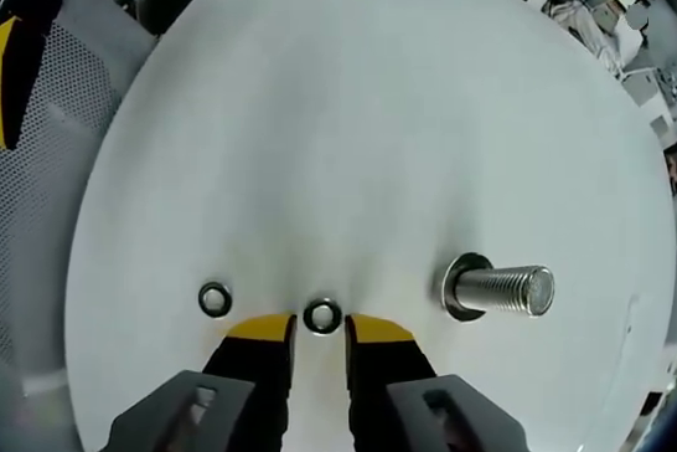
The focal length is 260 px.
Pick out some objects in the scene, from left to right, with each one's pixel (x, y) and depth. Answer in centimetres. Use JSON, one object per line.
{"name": "metal ring", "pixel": [337, 318], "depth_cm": 12.1}
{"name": "silver threaded bolt", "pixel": [470, 287], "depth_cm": 9.7}
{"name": "metal ring", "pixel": [471, 261], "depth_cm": 11.1}

